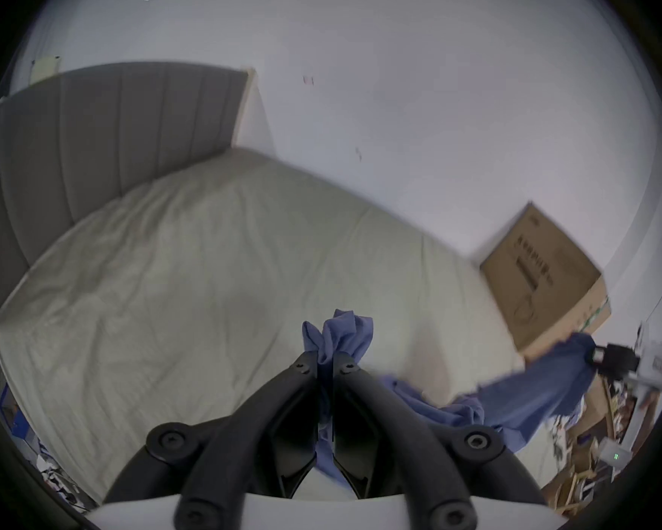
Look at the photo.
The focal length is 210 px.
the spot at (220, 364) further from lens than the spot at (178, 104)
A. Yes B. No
B

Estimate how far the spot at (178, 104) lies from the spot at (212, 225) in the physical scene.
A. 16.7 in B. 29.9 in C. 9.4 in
A

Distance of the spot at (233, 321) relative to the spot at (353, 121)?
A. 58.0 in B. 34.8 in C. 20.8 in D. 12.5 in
B

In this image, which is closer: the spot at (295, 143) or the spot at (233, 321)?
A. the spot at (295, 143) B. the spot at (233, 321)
B

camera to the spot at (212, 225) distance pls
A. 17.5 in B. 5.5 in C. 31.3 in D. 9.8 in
A

